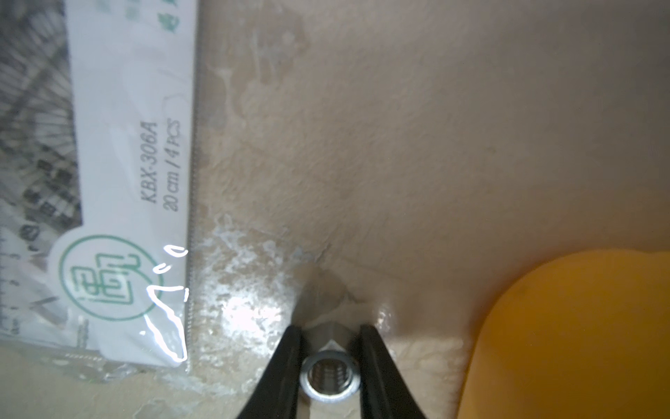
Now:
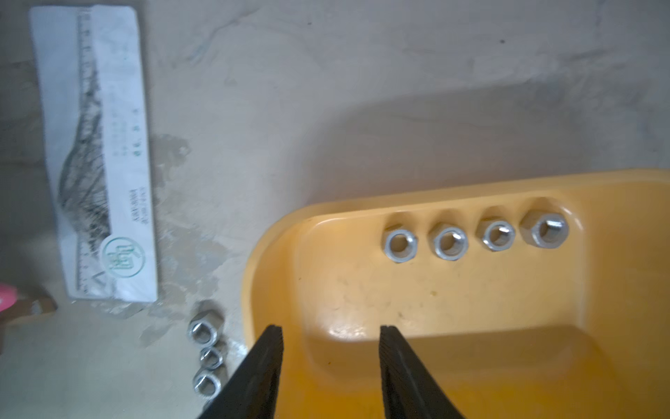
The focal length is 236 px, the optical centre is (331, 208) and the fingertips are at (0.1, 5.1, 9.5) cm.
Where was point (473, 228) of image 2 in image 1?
out of view
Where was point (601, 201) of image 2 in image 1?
out of view
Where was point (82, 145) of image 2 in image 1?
out of view
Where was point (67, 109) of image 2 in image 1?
out of view
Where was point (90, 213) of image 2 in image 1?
[27, 166]
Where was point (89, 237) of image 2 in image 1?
[22, 220]
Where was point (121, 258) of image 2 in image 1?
[108, 280]
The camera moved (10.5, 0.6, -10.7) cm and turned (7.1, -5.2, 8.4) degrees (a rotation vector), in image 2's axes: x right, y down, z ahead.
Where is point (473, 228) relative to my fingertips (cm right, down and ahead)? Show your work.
Match in image 1: out of view, so can't triangulate
Depth by eye ≈ 17.8 cm
Right of the camera = (x - centre x) · depth / focal length = (473 - 331) · 17.8 / 236 = 10.7 cm
Down from the camera = (y - centre y) · depth / focal length = (228 - 208) · 17.8 / 236 = 1.5 cm
Offset = (right, down, depth) - fingertips = (10.7, 1.5, 17.8) - (0.1, 5.1, 9.5) = (10.6, -3.6, 8.3) cm
Is that point where the fingertips would close? no
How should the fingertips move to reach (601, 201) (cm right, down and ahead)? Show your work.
Match in image 1: out of view, so can't triangulate
Depth by eye ≈ 15.6 cm
Right of the camera ≈ 18.0 cm
Down from the camera ≈ -0.4 cm
Offset = (right, down, depth) - fingertips = (18.0, -0.4, 15.6) - (0.1, 5.1, 9.5) = (17.9, -5.5, 6.1) cm
Is that point where the fingertips would close? no
